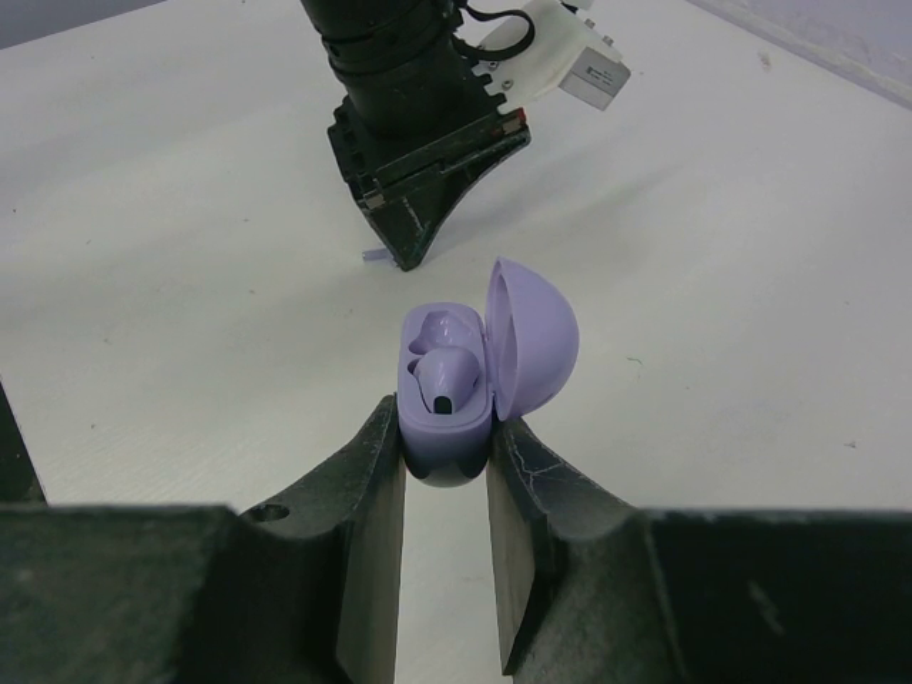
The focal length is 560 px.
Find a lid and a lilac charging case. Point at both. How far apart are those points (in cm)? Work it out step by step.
Lid: at (530, 321), depth ≈ 11.3 cm
Lilac charging case: at (470, 371), depth ≈ 11.8 cm
Difference across the image ≈ 1.6 cm
Depth difference = 11.8 - 11.3 = 0.5 cm
Straight-line distance = √(difference across the image² + depth difference²) = √(1.6² + 0.5²) = 1.7 cm
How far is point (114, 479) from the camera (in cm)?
29.0
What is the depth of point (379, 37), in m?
0.23
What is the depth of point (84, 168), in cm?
42.5
